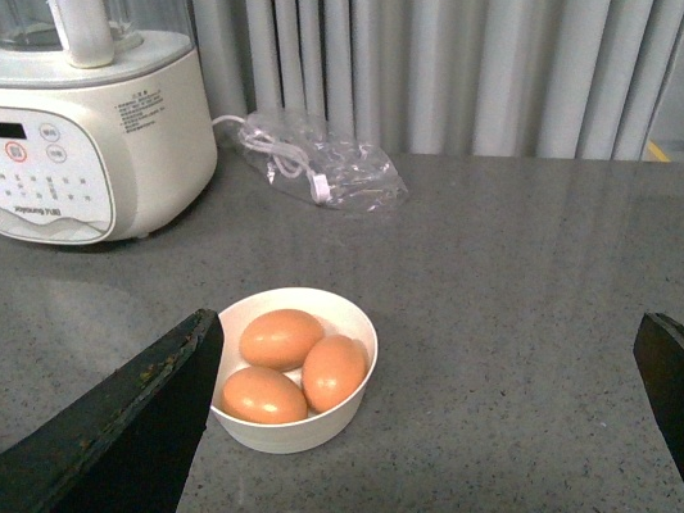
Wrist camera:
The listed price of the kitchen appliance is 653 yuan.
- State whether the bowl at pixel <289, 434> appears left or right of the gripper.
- Left.
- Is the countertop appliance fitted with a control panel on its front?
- Yes, the appliance has a control panel on its front.
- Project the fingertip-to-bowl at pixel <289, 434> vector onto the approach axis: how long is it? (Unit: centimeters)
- Roughly 11.3 cm.
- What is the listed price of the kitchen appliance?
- 653 yuan
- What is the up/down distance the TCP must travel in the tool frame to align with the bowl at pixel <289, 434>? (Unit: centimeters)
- Down 18.7 cm.
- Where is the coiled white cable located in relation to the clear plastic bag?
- The coiled white cable is in the clear plastic bag.
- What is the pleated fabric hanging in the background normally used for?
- Covering a window or providing privacy
